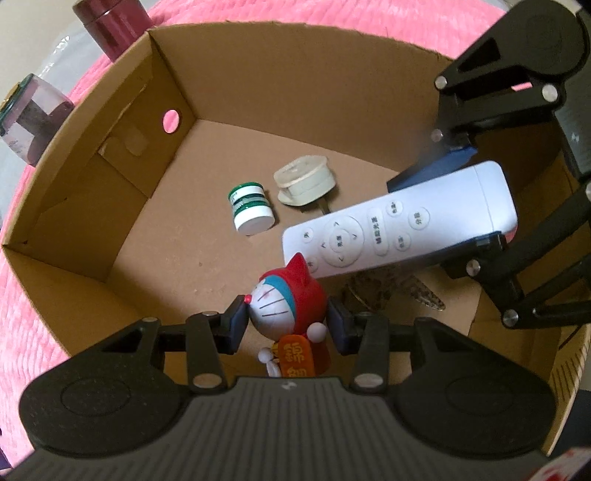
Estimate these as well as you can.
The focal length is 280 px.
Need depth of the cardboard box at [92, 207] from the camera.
19.0 centimeters
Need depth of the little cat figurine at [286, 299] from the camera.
13.3 centimeters
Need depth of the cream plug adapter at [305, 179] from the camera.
19.1 centimeters
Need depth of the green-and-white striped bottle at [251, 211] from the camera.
20.1 centimeters
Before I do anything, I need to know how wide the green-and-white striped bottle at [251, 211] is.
3.0 centimeters
